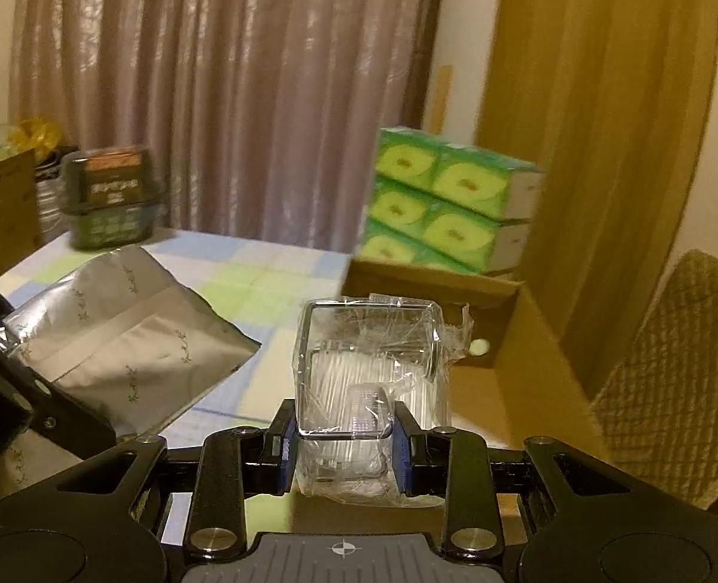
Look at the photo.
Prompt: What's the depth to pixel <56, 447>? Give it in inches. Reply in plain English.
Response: Depth: 5.1 inches.

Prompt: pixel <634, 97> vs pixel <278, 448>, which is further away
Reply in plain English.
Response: Pixel <634, 97> is farther.

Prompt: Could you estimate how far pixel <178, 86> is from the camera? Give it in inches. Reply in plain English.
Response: Its depth is about 55.7 inches.

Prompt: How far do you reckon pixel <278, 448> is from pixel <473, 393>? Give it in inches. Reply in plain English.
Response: 18.1 inches or so.

